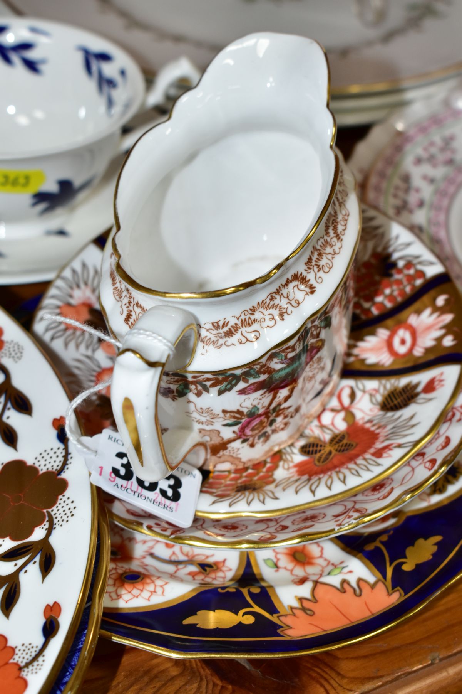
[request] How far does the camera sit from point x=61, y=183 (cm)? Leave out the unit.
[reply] 33.3
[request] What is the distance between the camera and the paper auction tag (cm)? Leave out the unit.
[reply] 25.3
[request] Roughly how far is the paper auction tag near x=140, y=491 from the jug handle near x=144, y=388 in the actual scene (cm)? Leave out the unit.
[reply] 4.9
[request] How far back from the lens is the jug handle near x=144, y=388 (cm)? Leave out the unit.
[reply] 21.4
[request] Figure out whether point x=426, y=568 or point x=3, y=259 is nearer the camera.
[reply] point x=426, y=568
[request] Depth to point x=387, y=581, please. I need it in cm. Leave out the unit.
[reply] 25.5
